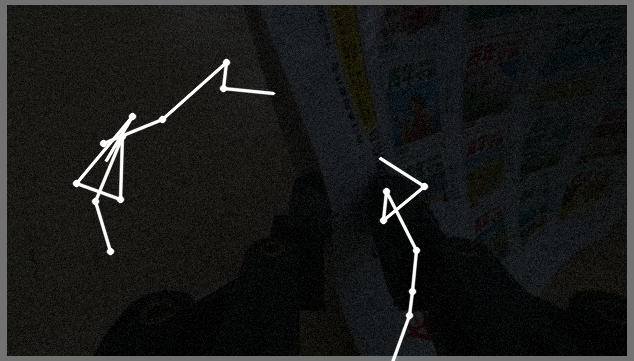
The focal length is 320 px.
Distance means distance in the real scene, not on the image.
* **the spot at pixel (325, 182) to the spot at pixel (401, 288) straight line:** 1.4 inches
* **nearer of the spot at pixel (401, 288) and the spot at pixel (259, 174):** the spot at pixel (401, 288)
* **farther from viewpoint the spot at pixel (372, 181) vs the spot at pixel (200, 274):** the spot at pixel (200, 274)
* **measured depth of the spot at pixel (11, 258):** 5.3 inches
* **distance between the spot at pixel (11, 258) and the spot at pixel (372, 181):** 6.2 inches
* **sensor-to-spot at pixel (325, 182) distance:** 3.8 inches
